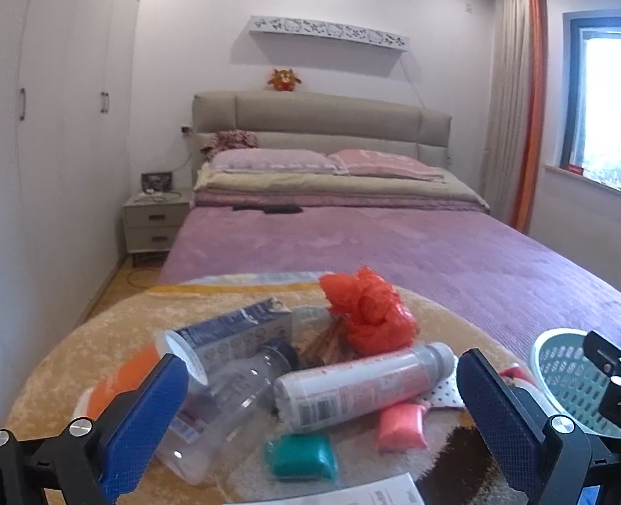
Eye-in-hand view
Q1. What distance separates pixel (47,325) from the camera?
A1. Close to 103.7 centimetres.

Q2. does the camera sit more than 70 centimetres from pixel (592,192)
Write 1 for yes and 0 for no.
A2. 1

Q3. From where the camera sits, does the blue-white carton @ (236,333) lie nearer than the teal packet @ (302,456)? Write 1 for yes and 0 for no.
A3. 0

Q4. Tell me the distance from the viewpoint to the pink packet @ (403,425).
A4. I'd estimate 24.1 centimetres.

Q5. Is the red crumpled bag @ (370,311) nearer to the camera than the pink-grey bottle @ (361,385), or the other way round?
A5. Going with the pink-grey bottle.

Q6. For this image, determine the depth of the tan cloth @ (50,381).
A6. Estimated at 25.6 centimetres.

